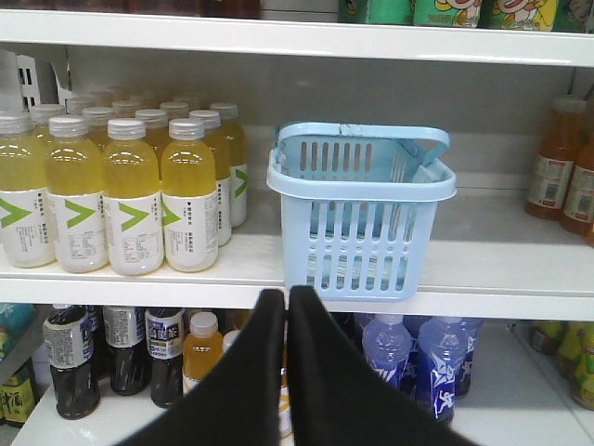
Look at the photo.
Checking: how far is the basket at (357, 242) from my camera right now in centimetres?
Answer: 48.6 cm
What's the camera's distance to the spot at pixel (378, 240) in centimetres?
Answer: 48.8 cm
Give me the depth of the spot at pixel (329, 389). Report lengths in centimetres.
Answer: 7.2 cm
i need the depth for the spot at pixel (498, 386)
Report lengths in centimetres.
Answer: 82.4 cm
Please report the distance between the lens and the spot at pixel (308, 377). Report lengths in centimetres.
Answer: 7.7 cm
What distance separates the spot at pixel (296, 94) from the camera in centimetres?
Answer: 82.2 cm
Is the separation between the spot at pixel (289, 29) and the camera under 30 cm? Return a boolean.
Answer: false
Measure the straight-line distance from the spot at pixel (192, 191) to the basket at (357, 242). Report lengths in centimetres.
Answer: 19.9 cm
